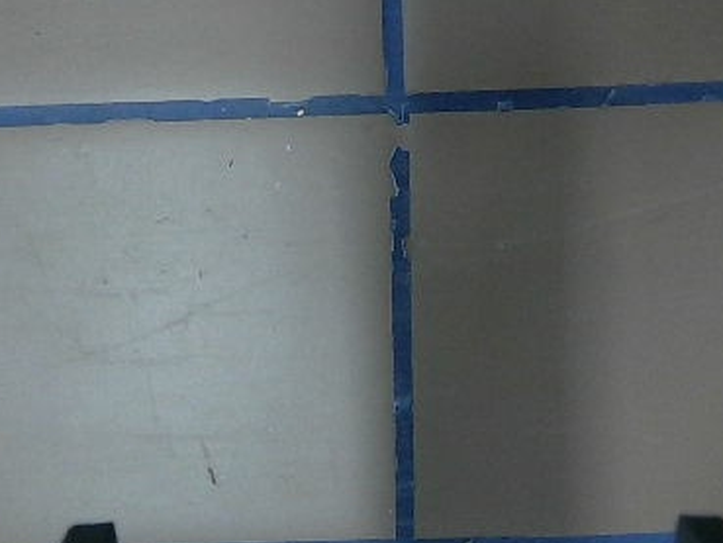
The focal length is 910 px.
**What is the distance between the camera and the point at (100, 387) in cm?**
48.0 centimetres

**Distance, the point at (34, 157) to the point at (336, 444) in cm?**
21.7 centimetres

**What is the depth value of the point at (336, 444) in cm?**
49.2 centimetres

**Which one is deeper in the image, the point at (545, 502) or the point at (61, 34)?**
The point at (545, 502)

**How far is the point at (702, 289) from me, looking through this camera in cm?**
47.7 centimetres

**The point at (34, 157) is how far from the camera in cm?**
44.8 centimetres

